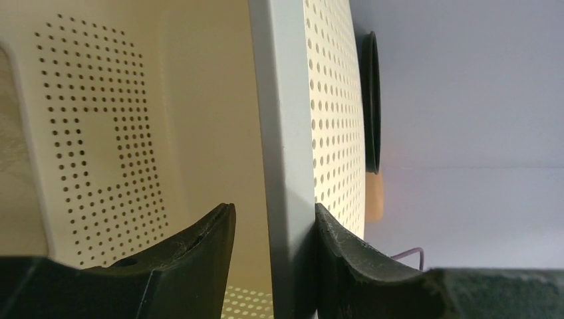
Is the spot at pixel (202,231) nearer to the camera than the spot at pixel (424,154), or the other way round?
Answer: The spot at pixel (202,231)
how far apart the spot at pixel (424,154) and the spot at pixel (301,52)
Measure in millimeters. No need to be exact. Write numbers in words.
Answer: Eight hundred ninety millimetres
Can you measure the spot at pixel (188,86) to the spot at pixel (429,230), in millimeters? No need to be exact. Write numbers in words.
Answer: Eight hundred thirty millimetres
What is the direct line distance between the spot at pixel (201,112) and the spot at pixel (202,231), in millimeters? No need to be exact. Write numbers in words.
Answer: Two hundred seven millimetres
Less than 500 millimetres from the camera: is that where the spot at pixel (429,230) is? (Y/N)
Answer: N
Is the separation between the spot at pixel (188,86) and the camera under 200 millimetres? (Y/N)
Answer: N
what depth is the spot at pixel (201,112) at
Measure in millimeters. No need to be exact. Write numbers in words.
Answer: Two hundred eighty-four millimetres
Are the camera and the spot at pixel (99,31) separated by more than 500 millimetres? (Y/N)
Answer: N
